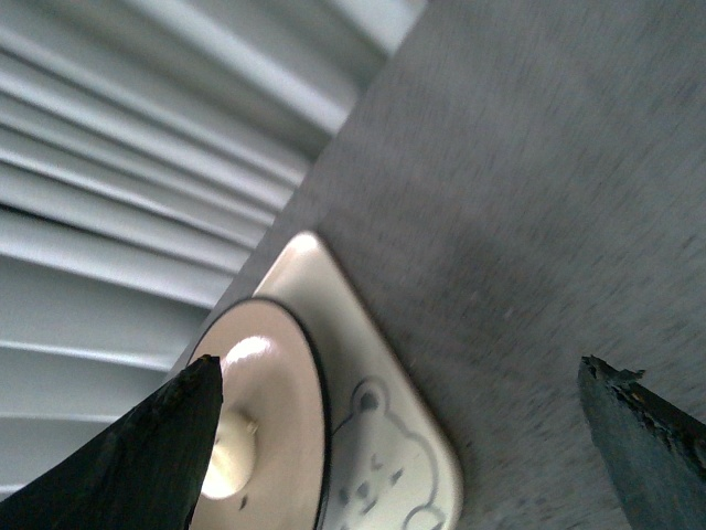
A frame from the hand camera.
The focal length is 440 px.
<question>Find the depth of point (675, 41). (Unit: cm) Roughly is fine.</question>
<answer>21 centimeters</answer>
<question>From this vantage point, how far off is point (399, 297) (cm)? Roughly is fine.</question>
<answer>29 centimeters</answer>
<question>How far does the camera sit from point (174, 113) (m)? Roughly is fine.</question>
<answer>0.35 meters</answer>
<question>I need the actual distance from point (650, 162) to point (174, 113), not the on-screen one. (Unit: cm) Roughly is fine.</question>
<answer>33 centimeters</answer>
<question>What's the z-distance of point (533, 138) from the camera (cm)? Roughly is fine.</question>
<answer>25 centimeters</answer>
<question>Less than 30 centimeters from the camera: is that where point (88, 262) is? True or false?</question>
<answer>False</answer>
